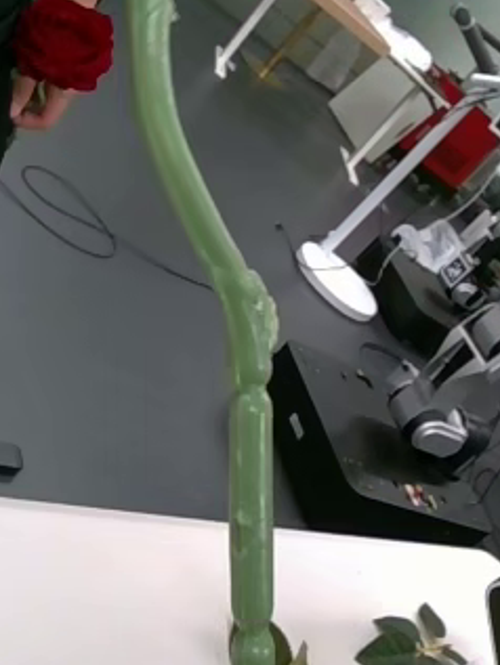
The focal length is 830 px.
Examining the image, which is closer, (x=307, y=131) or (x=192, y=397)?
(x=192, y=397)

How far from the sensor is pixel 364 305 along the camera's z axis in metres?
3.778

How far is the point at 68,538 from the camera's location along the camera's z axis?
1.896ft

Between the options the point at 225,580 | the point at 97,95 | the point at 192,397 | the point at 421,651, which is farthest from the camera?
the point at 97,95

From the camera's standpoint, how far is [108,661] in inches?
20.66

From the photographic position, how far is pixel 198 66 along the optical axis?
5.029 m

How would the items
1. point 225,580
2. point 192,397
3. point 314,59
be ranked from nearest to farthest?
point 225,580
point 192,397
point 314,59

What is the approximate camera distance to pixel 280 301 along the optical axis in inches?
129.83

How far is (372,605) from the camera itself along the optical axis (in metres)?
0.763

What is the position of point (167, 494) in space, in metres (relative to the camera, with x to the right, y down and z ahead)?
(-0.196, 0.388, 1.984)

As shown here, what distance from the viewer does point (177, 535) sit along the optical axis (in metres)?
0.654

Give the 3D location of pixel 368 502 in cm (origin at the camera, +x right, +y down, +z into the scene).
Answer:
(32.0, 45.9, 219.5)

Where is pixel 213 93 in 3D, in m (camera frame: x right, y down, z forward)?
(-0.207, -1.388, 4.829)

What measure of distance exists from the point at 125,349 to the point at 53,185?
73.1 centimetres

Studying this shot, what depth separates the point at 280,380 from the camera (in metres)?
2.528

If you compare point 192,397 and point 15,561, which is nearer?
point 15,561

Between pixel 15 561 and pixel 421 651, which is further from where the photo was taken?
pixel 421 651

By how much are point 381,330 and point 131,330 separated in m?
1.726

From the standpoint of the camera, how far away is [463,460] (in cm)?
261.5

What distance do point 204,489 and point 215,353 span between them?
63.4 cm

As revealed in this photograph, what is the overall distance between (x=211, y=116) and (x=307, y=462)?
267.9 cm

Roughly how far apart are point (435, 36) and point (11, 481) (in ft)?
17.619

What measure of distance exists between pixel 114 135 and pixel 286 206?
1.156 m
